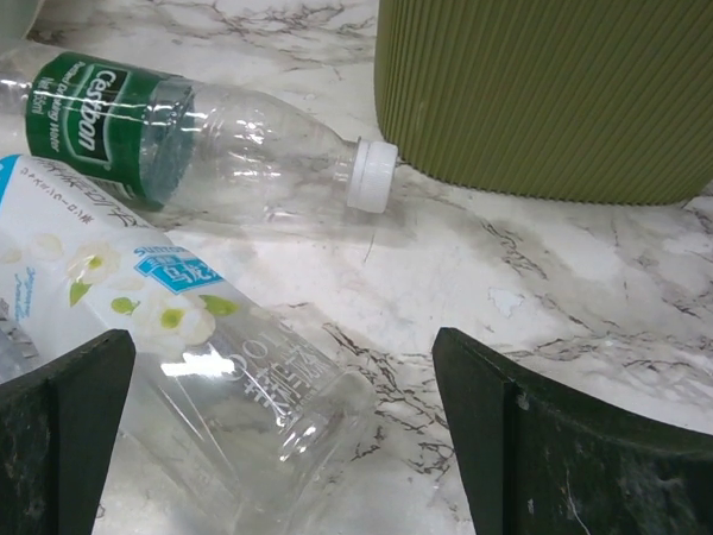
Comparing pixel (169, 119) with pixel (704, 195), the object at greater depth is pixel (704, 195).
Between pixel (609, 364) and pixel (201, 474), the object deeper in the scene is pixel (609, 364).
In this image, the depth of pixel (171, 172) is roughly 9.1 inches.
Along the camera's viewing axis, pixel (277, 69) is 13.2 inches out.
